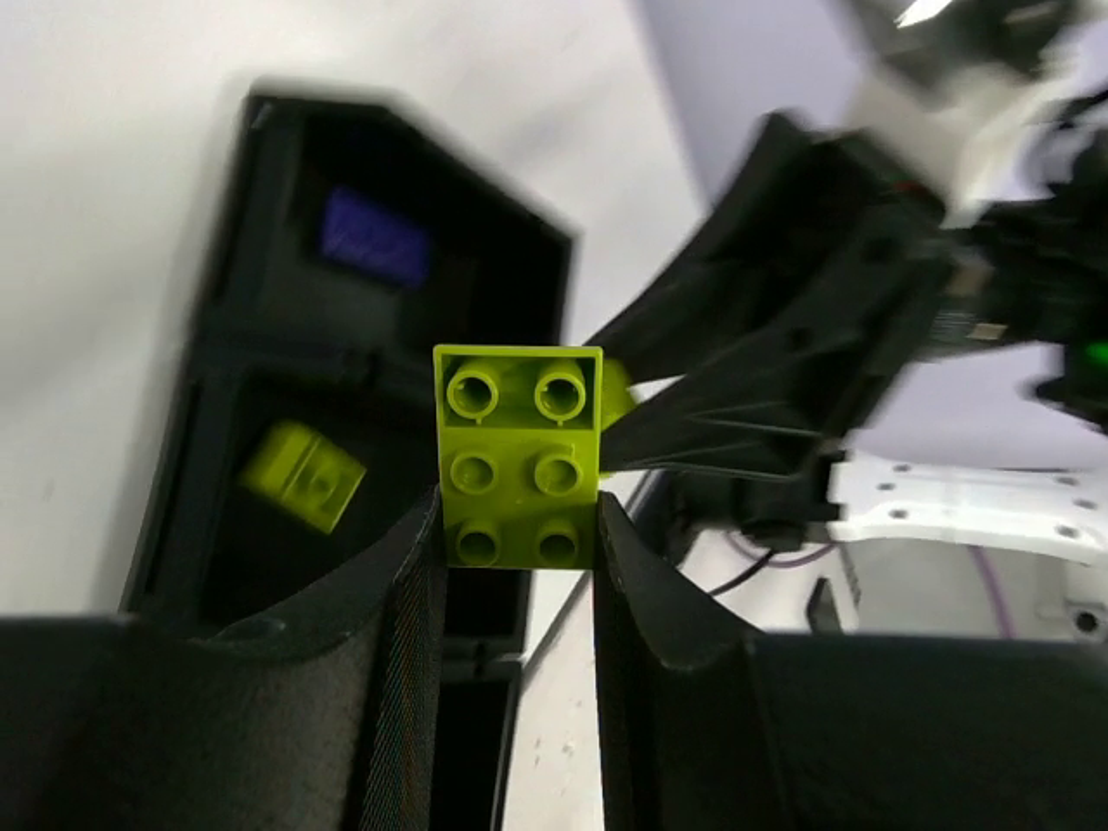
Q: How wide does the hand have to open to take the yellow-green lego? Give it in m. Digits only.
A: 0.031
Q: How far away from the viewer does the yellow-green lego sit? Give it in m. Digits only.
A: 0.132
